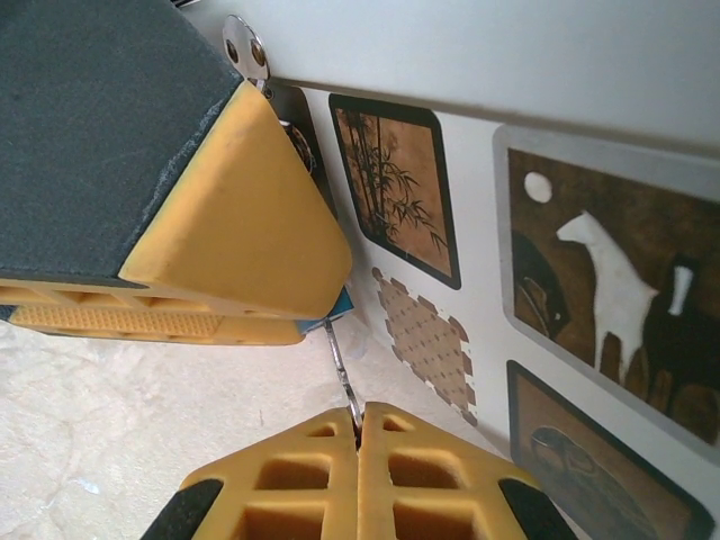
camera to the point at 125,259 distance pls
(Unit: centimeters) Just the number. 6.2
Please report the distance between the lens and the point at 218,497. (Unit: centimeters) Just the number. 6.0
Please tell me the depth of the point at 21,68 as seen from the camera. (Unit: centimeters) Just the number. 6.1
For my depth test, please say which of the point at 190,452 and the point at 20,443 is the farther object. point at 20,443
